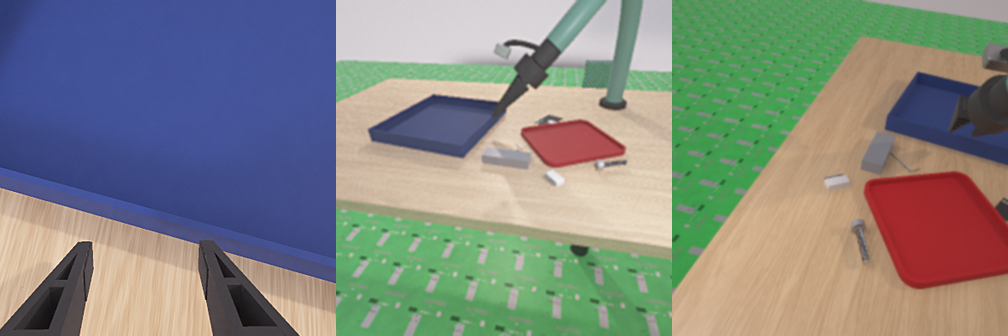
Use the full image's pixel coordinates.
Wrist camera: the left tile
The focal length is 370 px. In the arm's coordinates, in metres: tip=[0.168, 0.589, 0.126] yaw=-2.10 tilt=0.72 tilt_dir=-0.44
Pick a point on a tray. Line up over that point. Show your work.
Tray: pixel (215, 86)
Going straight down, the gripper lands at: (154, 269)
Offset right in the image ≈ 0.040 m
Offset up in the image ≈ 0.107 m
Image right, in the arm's axes = (cos(yaw), sin(yaw)) = (cos(-2.10), sin(-2.10)) = (-0.505, -0.863)
Image up, in the arm's axes = (-sin(yaw), cos(yaw)) = (0.863, -0.505)
Move = offset right × image right + offset up × image up = 0.040 × (-0.505, -0.863) + 0.107 × (0.863, -0.505) = (0.072, -0.089) m
Target = tip + move = (0.168, 0.589) + (0.072, -0.089) = (0.240, 0.500) m
Distance to move = √(0.072² + (-0.089)²) = 0.114 m
Lined up before moving (within 0.02 m)? 0.114 ≥ 0.02, so no
